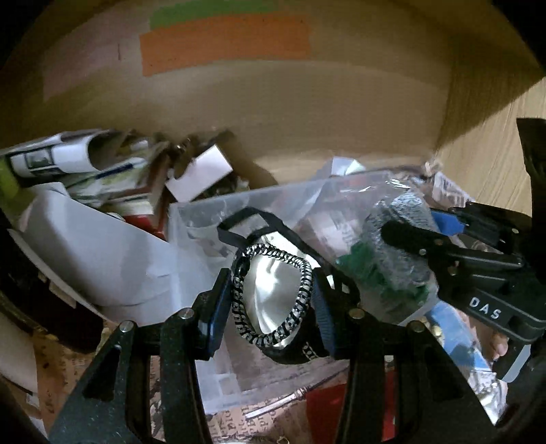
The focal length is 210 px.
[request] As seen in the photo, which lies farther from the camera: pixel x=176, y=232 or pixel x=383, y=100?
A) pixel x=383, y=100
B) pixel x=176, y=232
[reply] A
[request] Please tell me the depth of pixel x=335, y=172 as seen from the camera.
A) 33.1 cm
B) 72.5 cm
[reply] A
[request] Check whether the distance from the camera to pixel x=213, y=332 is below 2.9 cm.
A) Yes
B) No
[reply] B
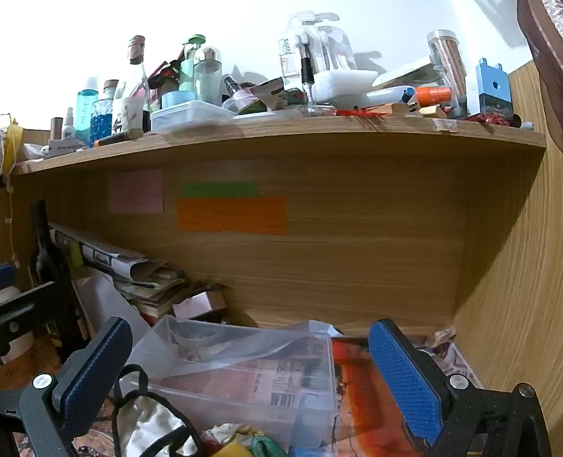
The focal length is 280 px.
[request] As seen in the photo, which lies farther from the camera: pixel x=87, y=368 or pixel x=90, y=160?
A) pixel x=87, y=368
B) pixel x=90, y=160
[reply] B
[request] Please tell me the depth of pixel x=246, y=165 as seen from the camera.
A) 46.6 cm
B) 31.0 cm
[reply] A
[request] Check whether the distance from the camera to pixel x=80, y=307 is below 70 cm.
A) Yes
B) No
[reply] A
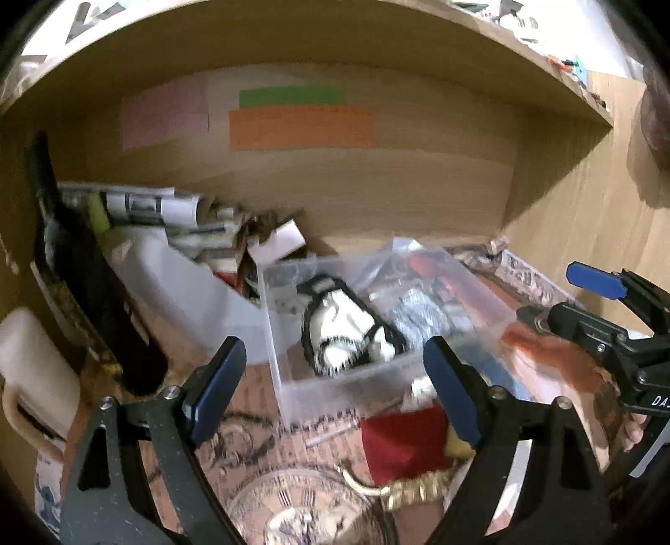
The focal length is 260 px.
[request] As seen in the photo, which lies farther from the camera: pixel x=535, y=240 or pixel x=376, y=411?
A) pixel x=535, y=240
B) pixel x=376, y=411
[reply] A
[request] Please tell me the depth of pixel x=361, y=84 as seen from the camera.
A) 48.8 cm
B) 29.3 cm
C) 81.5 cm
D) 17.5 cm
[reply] B
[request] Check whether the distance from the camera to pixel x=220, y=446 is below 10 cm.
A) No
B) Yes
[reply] A
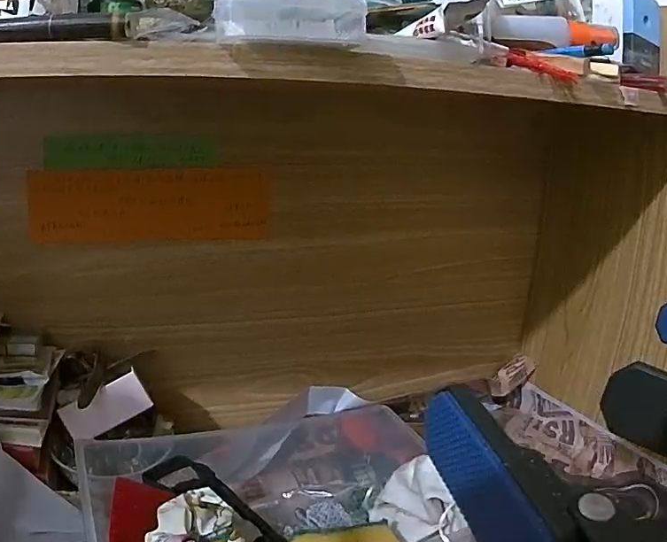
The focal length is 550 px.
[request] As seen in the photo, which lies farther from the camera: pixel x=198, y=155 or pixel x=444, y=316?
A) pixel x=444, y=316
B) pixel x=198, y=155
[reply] A
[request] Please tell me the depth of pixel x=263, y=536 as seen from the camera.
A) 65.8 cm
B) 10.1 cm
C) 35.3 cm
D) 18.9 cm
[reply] C
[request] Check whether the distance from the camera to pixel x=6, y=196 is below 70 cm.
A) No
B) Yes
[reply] B
